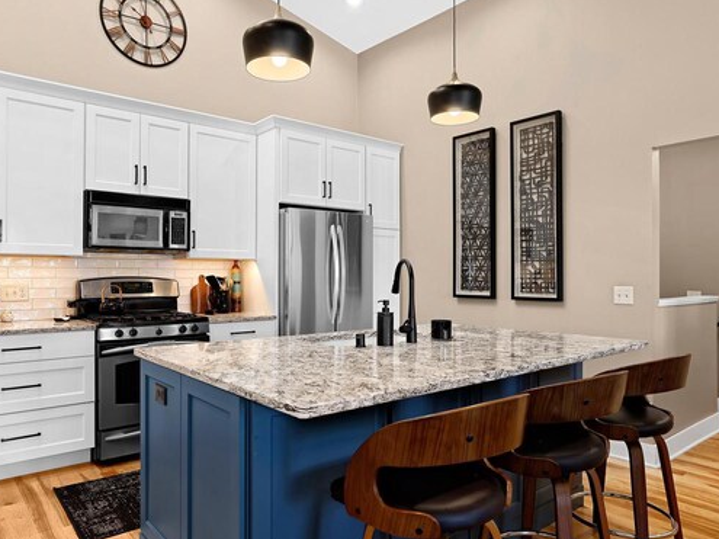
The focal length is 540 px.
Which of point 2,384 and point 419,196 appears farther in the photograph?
point 419,196

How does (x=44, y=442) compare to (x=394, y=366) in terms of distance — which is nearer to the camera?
(x=394, y=366)

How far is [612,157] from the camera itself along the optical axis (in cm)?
372

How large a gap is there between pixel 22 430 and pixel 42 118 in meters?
2.00

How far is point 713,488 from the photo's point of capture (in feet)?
10.5

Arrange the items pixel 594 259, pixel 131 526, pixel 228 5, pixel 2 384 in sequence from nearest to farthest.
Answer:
pixel 131 526
pixel 2 384
pixel 594 259
pixel 228 5

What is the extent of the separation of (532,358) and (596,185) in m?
2.16

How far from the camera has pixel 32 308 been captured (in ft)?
12.0

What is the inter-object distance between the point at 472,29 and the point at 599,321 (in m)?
2.60

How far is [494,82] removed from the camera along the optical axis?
441cm

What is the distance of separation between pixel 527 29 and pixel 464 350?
303 centimetres

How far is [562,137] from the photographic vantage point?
3976 millimetres

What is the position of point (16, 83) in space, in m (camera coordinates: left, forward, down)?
(2.20, 3.34, -1.19)

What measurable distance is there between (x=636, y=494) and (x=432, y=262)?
299 centimetres

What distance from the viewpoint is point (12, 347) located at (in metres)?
3.07

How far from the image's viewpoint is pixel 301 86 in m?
5.29

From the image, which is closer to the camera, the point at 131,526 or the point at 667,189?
the point at 131,526

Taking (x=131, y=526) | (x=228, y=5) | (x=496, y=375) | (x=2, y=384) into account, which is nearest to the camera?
(x=496, y=375)

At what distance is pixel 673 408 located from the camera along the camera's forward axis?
146 inches

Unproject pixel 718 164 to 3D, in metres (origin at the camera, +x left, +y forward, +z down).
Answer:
(-3.25, 5.11, -0.95)

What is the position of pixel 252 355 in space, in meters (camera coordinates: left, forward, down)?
(0.42, 2.04, 0.33)

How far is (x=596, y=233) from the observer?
3788 mm

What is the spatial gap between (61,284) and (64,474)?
1346mm
